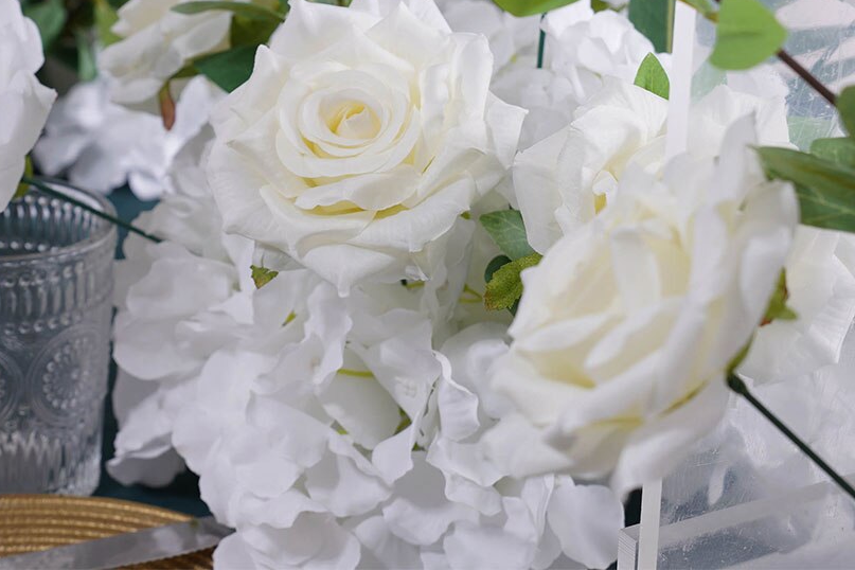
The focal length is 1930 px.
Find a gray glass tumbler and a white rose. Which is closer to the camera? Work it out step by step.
Gray glass tumbler: pixel (5, 357), depth ≈ 73.3 cm
White rose: pixel (645, 316), depth ≈ 46.4 cm
Compare the depths: 46.4 < 73.3
Answer: white rose
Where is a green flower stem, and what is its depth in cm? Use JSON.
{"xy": [86, 207], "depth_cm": 73.2}
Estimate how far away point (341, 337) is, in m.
0.614
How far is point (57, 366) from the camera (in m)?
0.741
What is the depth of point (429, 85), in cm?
58.2
